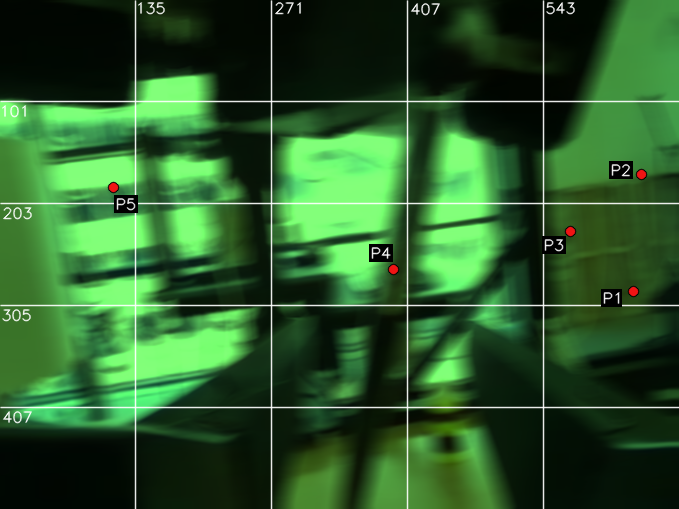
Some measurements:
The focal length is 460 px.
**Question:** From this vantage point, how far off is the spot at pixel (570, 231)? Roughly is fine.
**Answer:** 3.2 meters

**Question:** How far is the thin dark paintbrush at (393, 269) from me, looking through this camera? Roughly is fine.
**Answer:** 0.1 meters

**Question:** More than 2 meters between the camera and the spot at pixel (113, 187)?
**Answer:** yes

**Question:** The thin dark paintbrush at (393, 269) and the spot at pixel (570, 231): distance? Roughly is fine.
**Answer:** 3.5 meters

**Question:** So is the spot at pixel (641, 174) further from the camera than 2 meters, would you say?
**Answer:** yes

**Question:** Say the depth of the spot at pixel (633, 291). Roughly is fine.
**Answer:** 3.2 meters

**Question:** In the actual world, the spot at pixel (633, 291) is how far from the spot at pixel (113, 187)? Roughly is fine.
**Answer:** 3.8 meters

